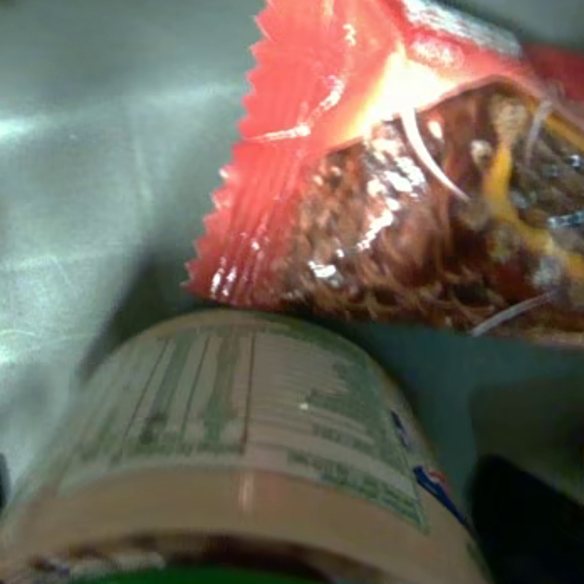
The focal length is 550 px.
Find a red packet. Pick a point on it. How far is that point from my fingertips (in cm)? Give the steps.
Where the fingertips would meet: pixel (228, 483), depth ≈ 9.5 cm
Red packet: pixel (489, 183), depth ≈ 7.5 cm
Forward = object depth - fingertip depth = 7.5 - 9.5 = -2.0 cm
Right of the fingertips ≈ 3.6 cm
Down from the fingertips ≈ -4.8 cm
Straight-line distance = √(forward² + right² + down²) = √((-2.0)² + 3.6² + (-4.8)²) = 6.3 cm
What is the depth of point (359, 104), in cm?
7.7
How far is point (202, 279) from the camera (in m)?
0.09
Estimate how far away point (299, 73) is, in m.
0.08
